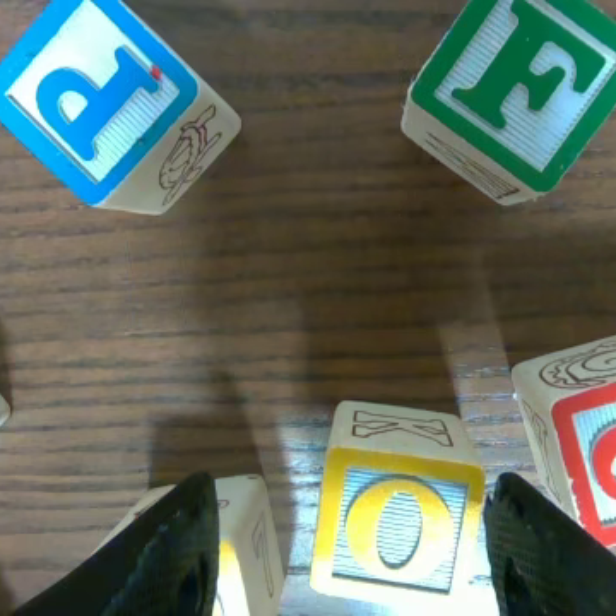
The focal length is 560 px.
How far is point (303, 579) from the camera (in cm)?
13.6
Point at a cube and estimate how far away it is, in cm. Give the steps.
Pixel: (533, 69)
Edge pixels: (448, 34), (591, 137)
Span in pixels = √((591 - 448)² + (137 - 34)²) = 176 px
Physical span ≈ 3.0 cm
Depth = focal length × physical span / span in pixels = 560 × 3.0 / 176 = 9.5 cm
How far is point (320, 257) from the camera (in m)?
0.128
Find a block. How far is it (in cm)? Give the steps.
Pixel: (94, 93)
Edge pixels: (48, 168), (166, 47)
Span in pixels = √((166 - 48)² + (168 - 47)²) = 169 px
Physical span ≈ 3.0 cm
Depth = focal length × physical span / span in pixels = 560 × 3.0 / 169 = 9.9 cm
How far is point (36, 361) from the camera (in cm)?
13.4
